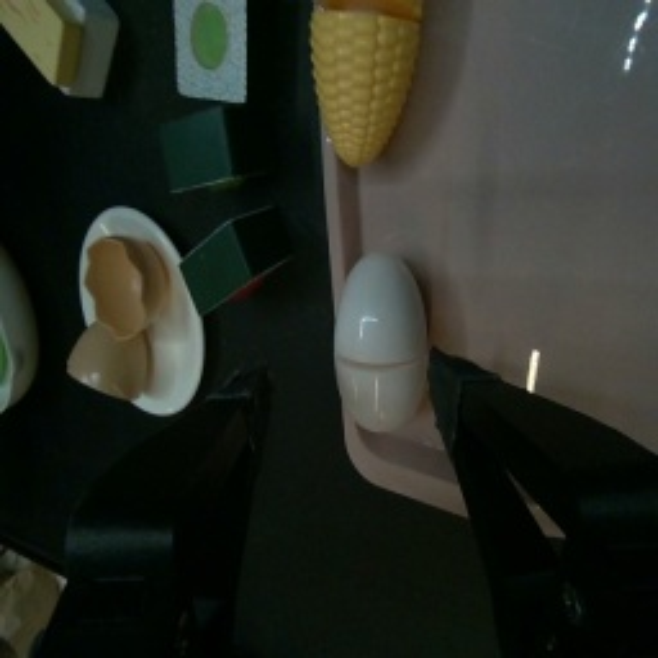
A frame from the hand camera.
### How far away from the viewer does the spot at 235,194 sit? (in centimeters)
28.1 cm.

